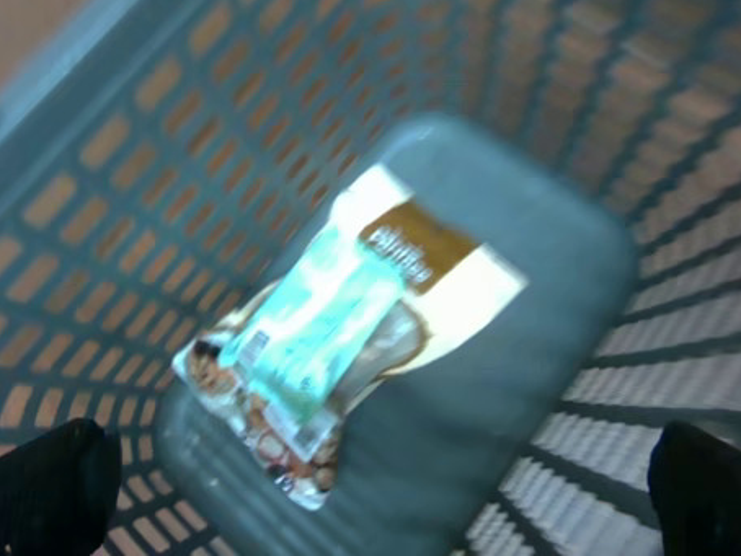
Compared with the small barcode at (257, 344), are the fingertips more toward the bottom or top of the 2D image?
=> Bottom.
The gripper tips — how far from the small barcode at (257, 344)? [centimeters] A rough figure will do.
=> Approximately 27 cm.
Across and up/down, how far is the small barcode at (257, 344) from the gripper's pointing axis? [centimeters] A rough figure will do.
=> Left by 7 cm, down by 13 cm.
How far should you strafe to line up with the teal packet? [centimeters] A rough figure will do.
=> Left by 5 cm.
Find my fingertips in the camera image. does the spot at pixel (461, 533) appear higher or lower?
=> Lower.
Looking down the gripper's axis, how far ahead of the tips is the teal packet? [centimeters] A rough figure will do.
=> Approximately 22 cm.
